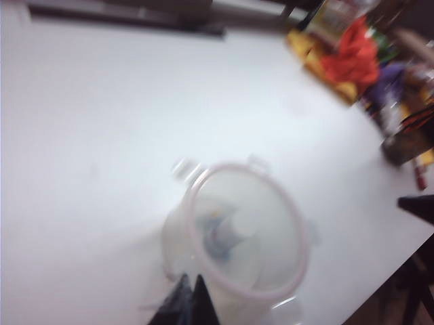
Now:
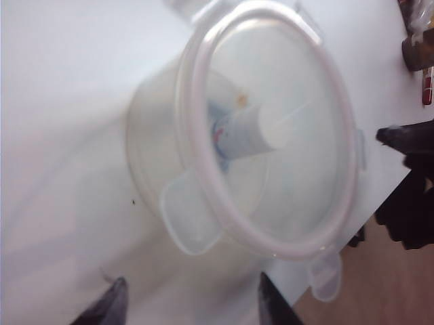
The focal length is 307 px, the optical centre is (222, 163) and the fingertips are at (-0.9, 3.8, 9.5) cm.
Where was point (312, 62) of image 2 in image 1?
[264, 185]
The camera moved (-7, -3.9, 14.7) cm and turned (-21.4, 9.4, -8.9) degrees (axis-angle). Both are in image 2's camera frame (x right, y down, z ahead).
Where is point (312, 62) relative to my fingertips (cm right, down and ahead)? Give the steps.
Match in image 1: (264, 185)
Lens distortion: small
With the camera's turn undone = (264, 185) rotated by (21.4, -9.4, 8.9) degrees = (219, 70)
Parallax in x = 219 - 312 = -93 px
Pixels from centre = 219 - 222 = -3 px
Depth = (focal length × move right - pixels from centre × move ahead) / parallax = (307 × (-7) - (-3) × 14.7) / (-93) = (-2149 - (-44.1)) / (-93) = -2104.9 / (-93) = 22.6 cm
Right of the camera = (x - centre x) × depth / focal length = (312 - 222) × 22.6 / 307 = 6.6 cm
Down from the camera = (y - centre y) × depth / focal length = (62 - 163) × 22.6 / 307 = -7.4 cm
From the fingertips = (right, down, depth) - fingertips = (6.6, -7.4, 22.6) - (-0.9, 3.8, 9.5) = (7.5, -11.2, 13.1) cm
Between the fingers? no
